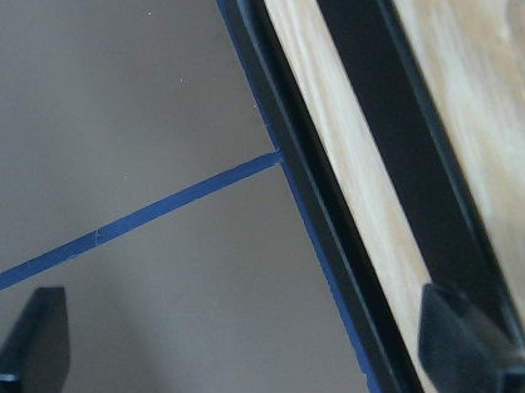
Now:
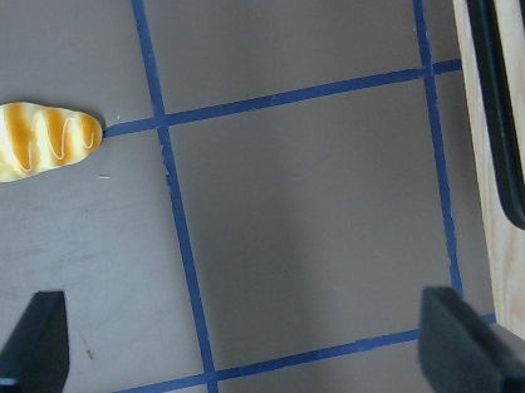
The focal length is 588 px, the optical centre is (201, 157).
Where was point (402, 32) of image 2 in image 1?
[241, 112]
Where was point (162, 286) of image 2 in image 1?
out of view
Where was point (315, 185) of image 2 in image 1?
[180, 331]
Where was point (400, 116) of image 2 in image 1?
[264, 216]
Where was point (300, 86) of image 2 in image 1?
[129, 210]
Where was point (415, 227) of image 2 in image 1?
[317, 348]
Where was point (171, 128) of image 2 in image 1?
out of view
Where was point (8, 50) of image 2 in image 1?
out of view
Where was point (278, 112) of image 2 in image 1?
[108, 251]
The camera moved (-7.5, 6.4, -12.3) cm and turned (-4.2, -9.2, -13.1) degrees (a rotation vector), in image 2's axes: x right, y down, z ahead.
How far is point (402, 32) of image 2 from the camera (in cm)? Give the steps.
In image 1: (241, 112)
Lens distortion: small
Without the rotation = (241, 112) rotated by (4.2, 9.2, 13.1) degrees = (352, 89)
Disparity in y = 89 - 32 = 57 px
Pixels from centre = 89 - 157 = -68 px
Depth = (focal length * move down - pixels from centre * move ahead) / disparity = (588 * 6.4 - (-68) * (-12.3)) / 57 = (3763.2 - 836.4) / 57 = 2926.8 / 57 = 51.3 cm
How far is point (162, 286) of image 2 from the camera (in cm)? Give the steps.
In image 1: out of view, so can't triangulate
Depth ≈ 52.4 cm
